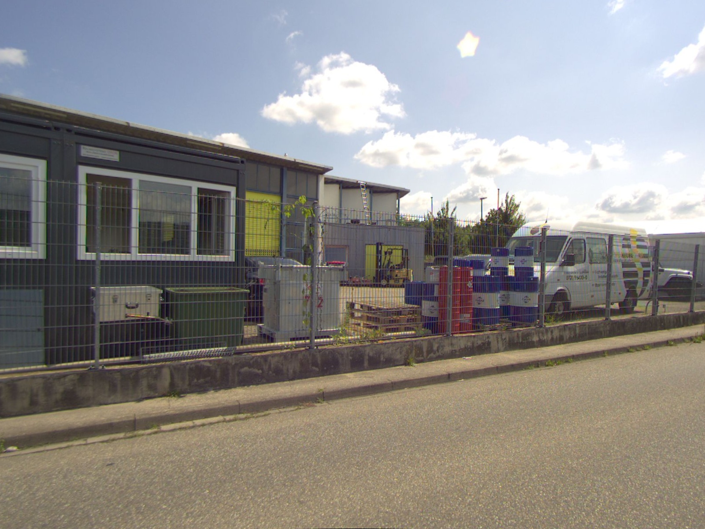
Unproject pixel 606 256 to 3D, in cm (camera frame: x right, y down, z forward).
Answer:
(580, -17, 983)

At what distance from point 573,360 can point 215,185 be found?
20.6 ft

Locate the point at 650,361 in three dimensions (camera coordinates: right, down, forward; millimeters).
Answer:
(4842, 1514, 6969)

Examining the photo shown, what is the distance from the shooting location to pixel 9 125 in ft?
15.4

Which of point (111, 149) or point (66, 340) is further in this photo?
point (111, 149)

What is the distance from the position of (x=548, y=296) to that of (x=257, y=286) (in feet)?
18.8

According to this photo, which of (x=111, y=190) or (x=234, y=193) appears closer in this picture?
(x=234, y=193)

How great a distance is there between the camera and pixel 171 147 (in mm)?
5889

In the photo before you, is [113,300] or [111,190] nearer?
[113,300]

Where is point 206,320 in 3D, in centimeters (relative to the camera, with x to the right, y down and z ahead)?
(-181, 67, 542)

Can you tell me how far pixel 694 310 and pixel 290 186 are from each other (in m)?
20.2

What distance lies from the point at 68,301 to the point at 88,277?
1.09 ft

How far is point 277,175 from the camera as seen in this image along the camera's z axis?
2269 centimetres

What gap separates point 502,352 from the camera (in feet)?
23.6

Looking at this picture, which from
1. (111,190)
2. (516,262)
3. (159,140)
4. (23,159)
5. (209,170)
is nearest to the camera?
(23,159)

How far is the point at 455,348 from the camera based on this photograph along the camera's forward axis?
718cm

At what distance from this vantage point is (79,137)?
512 centimetres

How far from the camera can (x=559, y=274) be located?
10.2 metres

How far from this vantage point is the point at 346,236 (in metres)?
25.5

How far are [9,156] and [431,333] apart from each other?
585cm

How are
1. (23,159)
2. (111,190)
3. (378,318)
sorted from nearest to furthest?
(23,159) → (378,318) → (111,190)

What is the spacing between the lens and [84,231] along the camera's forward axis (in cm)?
451

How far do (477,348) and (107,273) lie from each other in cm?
570
